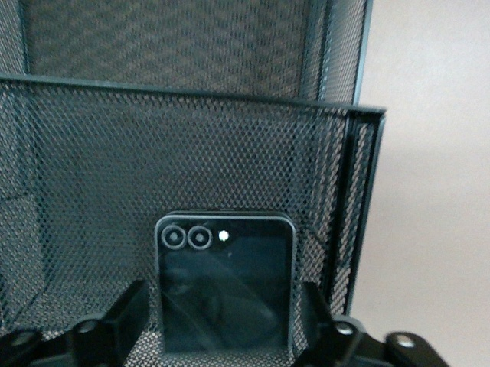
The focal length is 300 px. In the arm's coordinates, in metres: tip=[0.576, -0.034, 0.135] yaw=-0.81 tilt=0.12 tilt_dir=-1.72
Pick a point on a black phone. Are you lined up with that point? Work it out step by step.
Black phone: pixel (225, 267)
Going straight down, the gripper lands at: (227, 292)
Gap right in the picture ≈ 0.000 m
Gap up in the picture ≈ 0.018 m
Picture right, in the arm's axes = (cos(yaw), sin(yaw)) = (cos(-0.81), sin(-0.81)) = (0.689, -0.724)
Picture up, in the arm's axes = (-sin(yaw), cos(yaw)) = (0.724, 0.689)
Move = gap right · picture right + gap up · picture up = 0.000 · (0.689, -0.724) + 0.018 · (0.724, 0.689) = (0.013, 0.012) m
New position = tip + move = (0.576, -0.034) + (0.013, 0.012) = (0.589, -0.022) m
Distance to move = √(0.013² + 0.012²) = 0.018 m
Lined up (within 0.02 m)? 0.018 < 0.02, so yes
